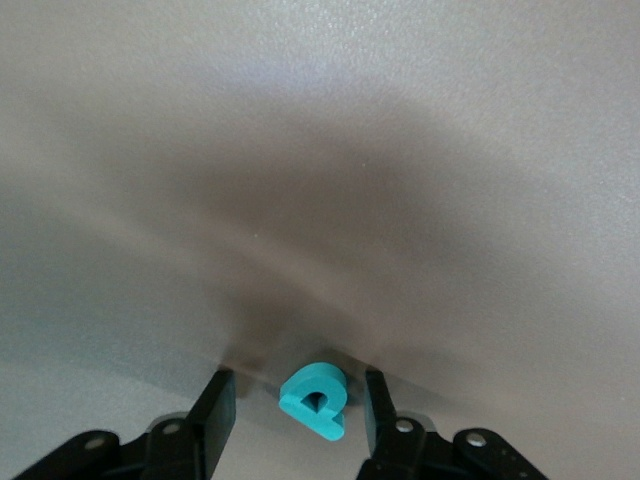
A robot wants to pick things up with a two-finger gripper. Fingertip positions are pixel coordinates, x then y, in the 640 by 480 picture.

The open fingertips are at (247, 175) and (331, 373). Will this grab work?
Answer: No

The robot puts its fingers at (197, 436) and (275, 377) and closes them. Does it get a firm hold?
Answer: No

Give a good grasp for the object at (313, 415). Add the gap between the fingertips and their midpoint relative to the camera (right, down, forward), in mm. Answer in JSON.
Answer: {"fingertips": [[288, 427], [364, 353]], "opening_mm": 47, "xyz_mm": [0, 57, 150]}

